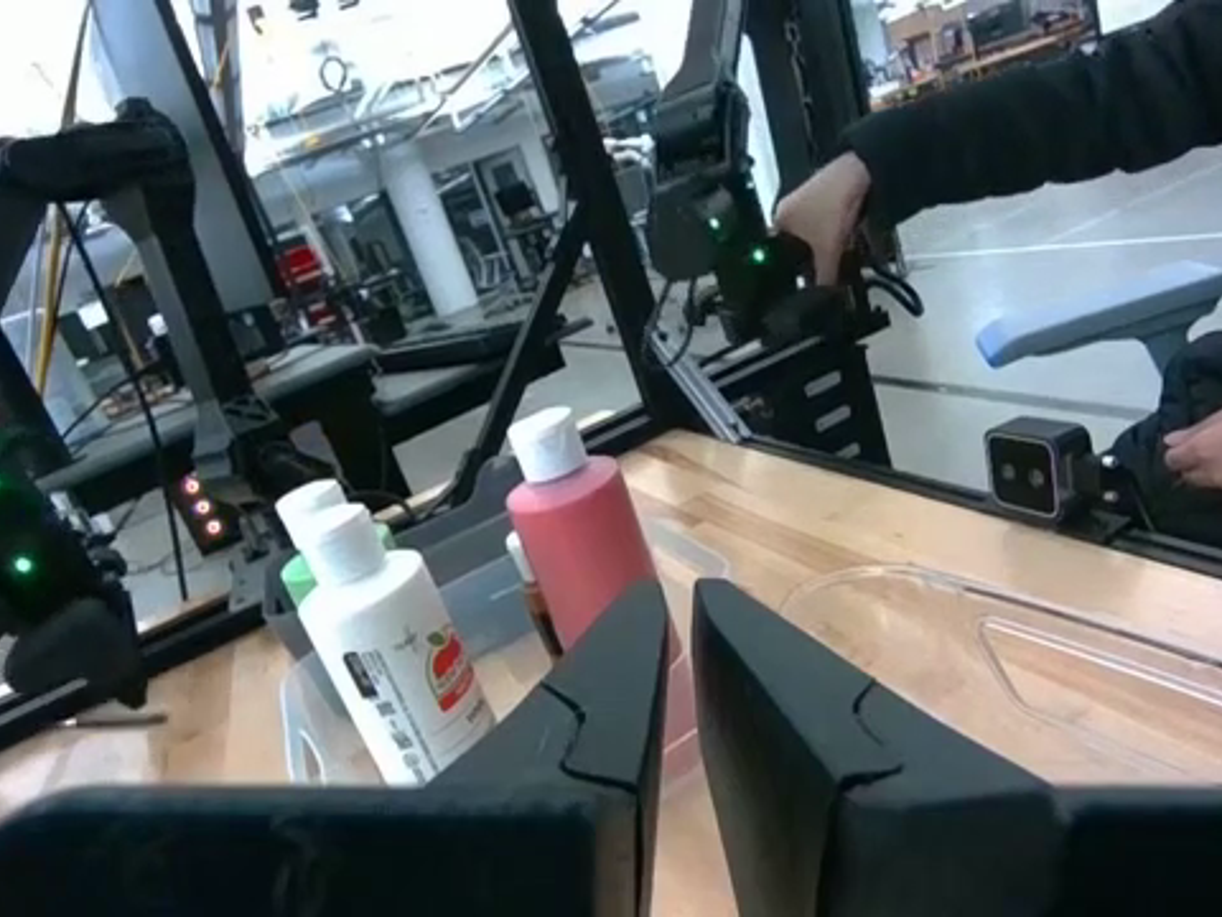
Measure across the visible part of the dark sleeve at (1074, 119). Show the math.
Real span ≈ 7.6 cm
Opposite edges: (1054, 62), (1094, 175)
Span in pixels = sqrt((1094 - 1054)^2 + (175 - 62)^2) = 120 px
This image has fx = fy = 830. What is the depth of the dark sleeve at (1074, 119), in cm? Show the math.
Distance = focal length * real span / span in pixels = 830 * 7.6 / 120 = 52.6 cm
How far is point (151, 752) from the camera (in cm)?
57.4
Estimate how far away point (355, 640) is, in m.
0.298
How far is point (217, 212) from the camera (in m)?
1.045
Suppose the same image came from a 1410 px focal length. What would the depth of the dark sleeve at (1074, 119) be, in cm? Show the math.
Distance = focal length * real span / span in pixels = 1410 * 7.6 / 120 = 89.3 cm
